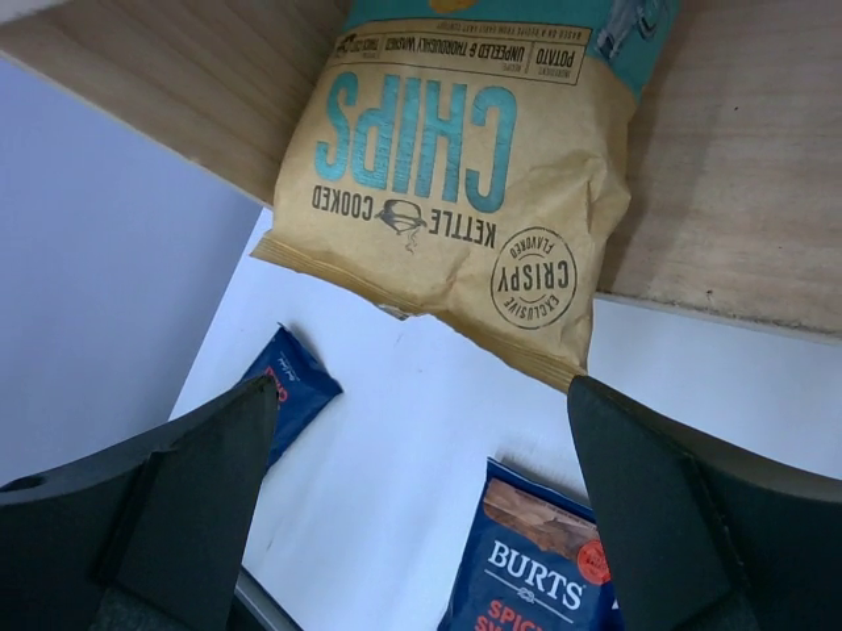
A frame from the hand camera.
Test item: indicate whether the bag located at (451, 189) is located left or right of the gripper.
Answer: right
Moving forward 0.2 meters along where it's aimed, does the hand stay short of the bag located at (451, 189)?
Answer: No.
